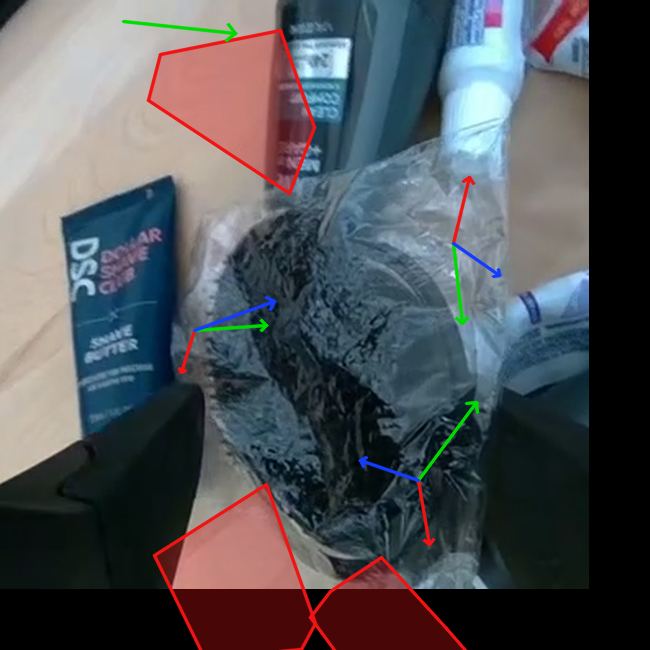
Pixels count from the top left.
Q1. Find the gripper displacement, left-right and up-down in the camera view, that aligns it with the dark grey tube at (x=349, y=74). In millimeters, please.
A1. 6 millimeters right; 63 millimeters up

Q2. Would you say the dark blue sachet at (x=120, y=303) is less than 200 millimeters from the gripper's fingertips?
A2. yes

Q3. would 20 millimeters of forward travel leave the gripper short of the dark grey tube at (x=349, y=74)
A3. yes

